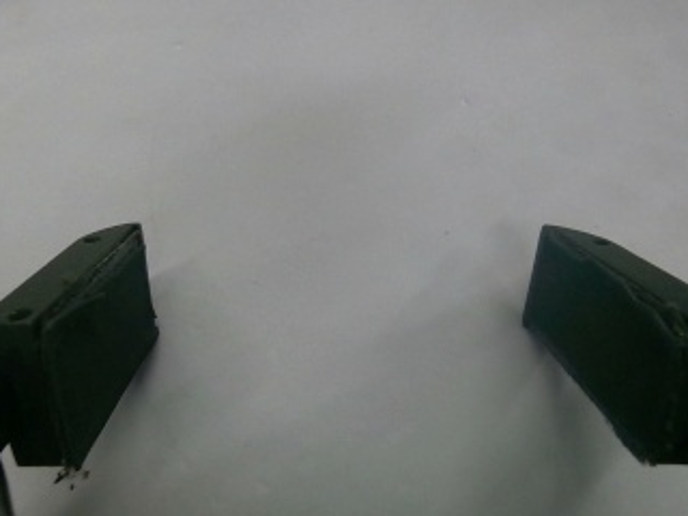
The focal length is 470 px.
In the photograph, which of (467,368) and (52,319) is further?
(467,368)

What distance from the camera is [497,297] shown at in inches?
4.23

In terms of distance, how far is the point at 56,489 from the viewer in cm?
8.3

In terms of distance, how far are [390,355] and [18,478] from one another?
2.91 inches

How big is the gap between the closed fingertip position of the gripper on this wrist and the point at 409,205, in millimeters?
21

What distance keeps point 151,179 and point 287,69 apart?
0.163ft

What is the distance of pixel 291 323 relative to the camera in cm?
10.1

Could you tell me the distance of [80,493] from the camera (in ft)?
0.274

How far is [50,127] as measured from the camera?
11.6 cm

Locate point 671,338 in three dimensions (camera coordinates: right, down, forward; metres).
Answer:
(0.043, 0.011, 0.064)

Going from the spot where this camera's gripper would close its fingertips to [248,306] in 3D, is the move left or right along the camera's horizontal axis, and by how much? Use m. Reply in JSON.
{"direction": "left", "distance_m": 0.023}

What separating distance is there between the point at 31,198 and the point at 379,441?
0.322 feet

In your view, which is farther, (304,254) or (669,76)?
(669,76)

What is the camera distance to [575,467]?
0.094 m

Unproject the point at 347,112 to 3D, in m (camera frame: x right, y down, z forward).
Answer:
(0.001, -0.039, 0.126)

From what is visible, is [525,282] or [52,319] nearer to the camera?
[52,319]

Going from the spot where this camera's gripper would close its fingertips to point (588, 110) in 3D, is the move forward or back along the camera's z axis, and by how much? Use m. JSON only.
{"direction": "forward", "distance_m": 0.021}

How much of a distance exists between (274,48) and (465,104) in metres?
0.057

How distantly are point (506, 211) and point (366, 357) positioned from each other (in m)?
0.051

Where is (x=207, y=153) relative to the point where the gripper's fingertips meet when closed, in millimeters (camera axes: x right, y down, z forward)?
(-37, -29, 5)

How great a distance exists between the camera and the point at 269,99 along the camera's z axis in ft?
0.414

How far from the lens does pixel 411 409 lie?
95 millimetres

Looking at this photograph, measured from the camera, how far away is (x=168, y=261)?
4.10 inches

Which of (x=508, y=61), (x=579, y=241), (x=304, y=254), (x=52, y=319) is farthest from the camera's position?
(x=508, y=61)

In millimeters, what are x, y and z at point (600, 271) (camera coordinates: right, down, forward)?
(40, 2, 76)

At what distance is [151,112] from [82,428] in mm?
86

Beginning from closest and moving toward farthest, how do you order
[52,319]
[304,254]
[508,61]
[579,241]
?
[52,319], [579,241], [304,254], [508,61]
